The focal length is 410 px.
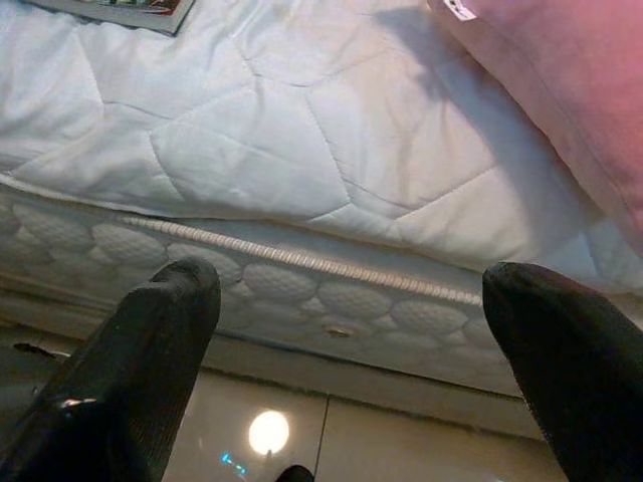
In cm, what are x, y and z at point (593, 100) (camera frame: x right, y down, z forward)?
(14.7, -7.5, 21.9)

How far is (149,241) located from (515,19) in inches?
12.29

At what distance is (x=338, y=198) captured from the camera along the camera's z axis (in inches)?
11.70

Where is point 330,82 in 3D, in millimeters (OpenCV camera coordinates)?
(7, -117, 306)

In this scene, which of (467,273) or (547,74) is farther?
(467,273)

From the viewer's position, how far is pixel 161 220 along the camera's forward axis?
332mm

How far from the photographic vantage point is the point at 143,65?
300mm

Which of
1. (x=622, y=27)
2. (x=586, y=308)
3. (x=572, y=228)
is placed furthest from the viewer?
(x=572, y=228)

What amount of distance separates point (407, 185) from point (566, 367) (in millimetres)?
235

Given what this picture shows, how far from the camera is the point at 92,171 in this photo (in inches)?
11.79

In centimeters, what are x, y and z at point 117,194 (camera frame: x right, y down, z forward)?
(-15.6, -3.4, 31.0)

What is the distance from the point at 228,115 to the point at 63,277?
284 mm

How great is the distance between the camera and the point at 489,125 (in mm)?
308

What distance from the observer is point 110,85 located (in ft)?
0.97

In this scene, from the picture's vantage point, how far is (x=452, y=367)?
1.498 feet

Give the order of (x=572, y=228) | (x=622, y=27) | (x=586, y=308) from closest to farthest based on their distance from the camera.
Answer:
(x=586, y=308)
(x=622, y=27)
(x=572, y=228)

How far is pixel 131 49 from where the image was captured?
0.30 metres

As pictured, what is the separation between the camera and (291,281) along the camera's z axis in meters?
0.36

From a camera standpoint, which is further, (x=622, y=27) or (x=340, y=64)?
(x=340, y=64)

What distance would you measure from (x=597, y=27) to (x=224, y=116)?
0.23m

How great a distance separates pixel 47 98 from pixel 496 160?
33.0cm

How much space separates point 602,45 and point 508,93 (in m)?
0.10

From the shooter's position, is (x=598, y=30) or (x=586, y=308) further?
(x=598, y=30)
